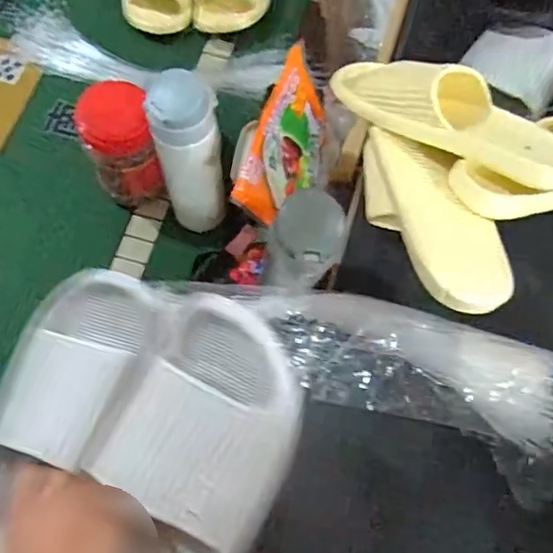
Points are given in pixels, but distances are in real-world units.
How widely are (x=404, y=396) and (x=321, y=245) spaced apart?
6.57 inches

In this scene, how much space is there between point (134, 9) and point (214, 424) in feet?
2.428

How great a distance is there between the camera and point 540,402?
51.0cm

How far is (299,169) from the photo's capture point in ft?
2.009

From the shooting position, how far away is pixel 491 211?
555mm

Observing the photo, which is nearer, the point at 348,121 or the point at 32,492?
the point at 32,492

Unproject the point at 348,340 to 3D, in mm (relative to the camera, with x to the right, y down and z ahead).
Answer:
(69, 61, 552)

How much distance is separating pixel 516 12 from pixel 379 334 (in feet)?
1.401

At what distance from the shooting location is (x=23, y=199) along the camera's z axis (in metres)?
0.755

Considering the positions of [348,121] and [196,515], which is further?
[348,121]

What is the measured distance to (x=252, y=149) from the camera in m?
0.565

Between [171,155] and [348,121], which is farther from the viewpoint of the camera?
[348,121]

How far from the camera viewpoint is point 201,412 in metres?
0.395

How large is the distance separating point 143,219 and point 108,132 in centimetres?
13.2

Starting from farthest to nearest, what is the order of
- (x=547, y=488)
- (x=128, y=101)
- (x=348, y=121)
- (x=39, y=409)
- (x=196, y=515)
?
(x=348, y=121) > (x=128, y=101) > (x=547, y=488) > (x=39, y=409) > (x=196, y=515)

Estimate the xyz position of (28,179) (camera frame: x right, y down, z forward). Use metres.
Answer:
(-0.333, -0.131, 0.775)

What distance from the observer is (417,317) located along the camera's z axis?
55.1cm

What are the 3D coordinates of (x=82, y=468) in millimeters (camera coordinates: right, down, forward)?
(-132, 130, 392)

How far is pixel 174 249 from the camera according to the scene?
2.405 feet

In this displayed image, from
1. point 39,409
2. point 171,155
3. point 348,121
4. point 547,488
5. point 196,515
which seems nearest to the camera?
point 196,515

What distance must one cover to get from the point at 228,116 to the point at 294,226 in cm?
39.4

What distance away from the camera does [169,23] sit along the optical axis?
2.884 ft

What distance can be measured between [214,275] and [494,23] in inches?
17.76
